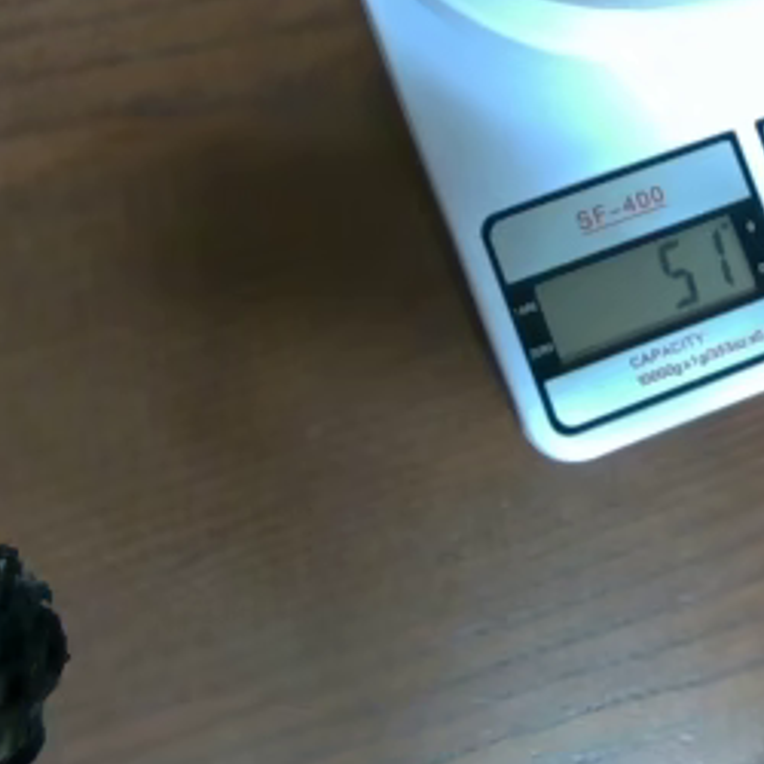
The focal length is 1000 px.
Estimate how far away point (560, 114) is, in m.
0.243
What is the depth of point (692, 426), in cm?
24.9
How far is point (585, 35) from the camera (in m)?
0.237
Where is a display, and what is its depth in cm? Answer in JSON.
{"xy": [667, 279], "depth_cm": 23.9}
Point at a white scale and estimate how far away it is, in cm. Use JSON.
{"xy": [747, 172], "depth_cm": 24.5}
